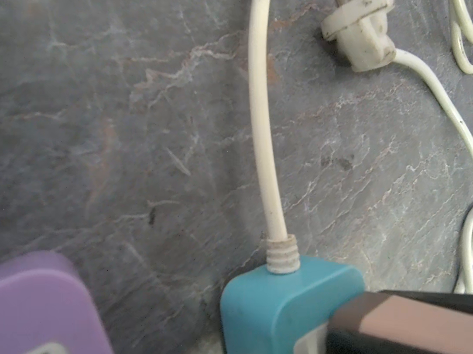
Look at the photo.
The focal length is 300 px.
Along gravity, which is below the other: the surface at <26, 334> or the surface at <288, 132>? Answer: The surface at <288, 132>.
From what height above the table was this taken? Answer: Roughly 103 millimeters.
